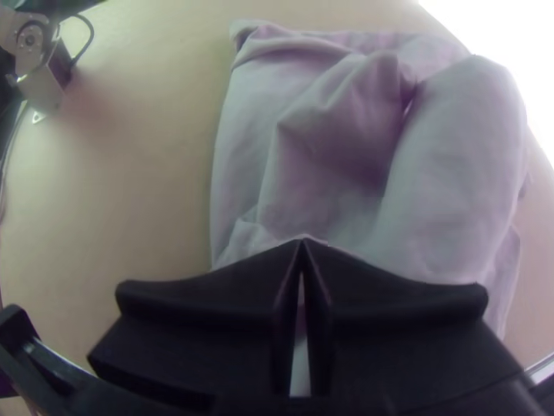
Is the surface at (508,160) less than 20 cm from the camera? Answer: Yep.
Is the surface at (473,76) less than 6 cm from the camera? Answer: Nope.
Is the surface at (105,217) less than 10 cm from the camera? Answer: Nope.
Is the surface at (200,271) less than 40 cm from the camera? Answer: Yep.
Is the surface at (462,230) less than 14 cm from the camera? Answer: Yep.
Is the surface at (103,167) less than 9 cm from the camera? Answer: Nope.
